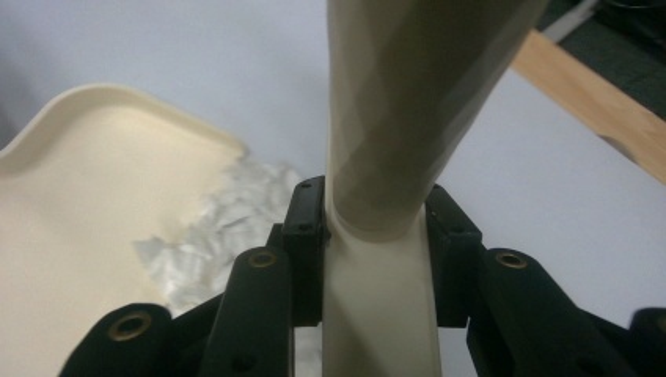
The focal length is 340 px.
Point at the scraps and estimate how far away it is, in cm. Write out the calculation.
Position in the image: (212, 231)
Opposite edges: (157, 284), (295, 173)
Size in pixels = sqrt((295 - 157)**2 + (284 - 173)**2) = 177 px
Physical size ~ 9.2 cm
Depth = focal length * physical size / size in pixels = 340 * 9.2 / 177 = 17.7 cm
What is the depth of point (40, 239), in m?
0.19
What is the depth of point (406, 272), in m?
0.08
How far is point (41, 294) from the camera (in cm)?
17.9
